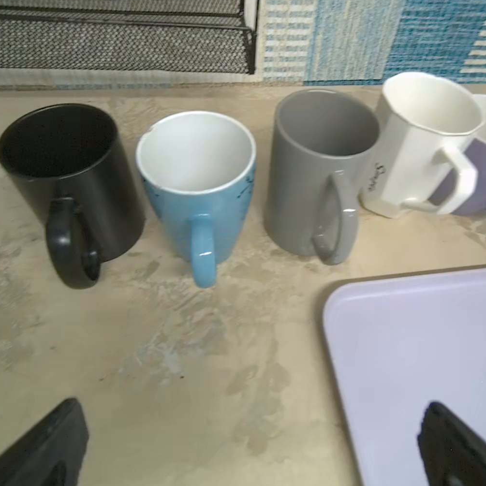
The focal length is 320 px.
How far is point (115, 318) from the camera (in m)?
0.260
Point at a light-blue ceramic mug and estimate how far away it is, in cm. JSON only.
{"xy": [196, 150], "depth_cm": 26.4}
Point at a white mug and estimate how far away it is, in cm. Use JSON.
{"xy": [444, 120], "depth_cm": 29.8}
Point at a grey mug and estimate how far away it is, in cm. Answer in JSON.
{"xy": [325, 138], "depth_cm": 28.2}
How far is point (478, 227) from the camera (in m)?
0.346
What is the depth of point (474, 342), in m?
0.267
